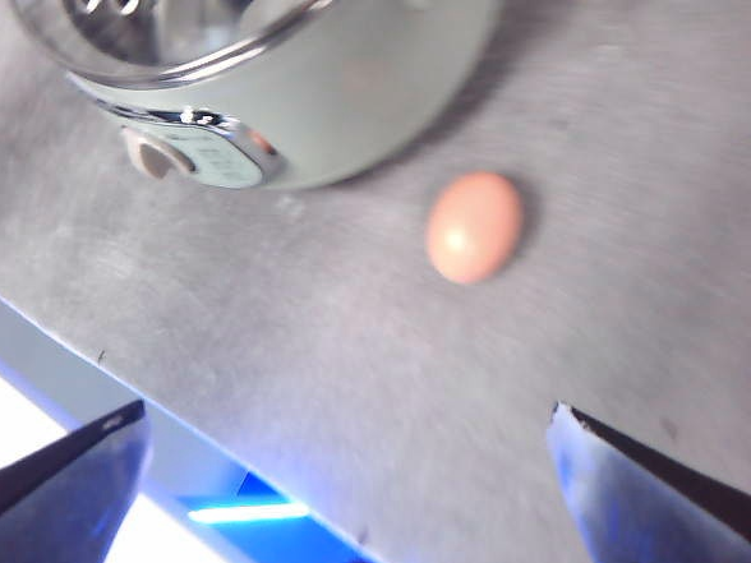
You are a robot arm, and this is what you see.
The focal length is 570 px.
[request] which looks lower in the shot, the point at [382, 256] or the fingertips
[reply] the fingertips
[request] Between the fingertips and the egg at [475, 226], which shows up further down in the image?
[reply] the fingertips
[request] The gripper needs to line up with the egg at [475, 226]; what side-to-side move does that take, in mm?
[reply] right by 62 mm
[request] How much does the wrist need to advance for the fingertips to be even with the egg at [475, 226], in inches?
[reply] about 7 in
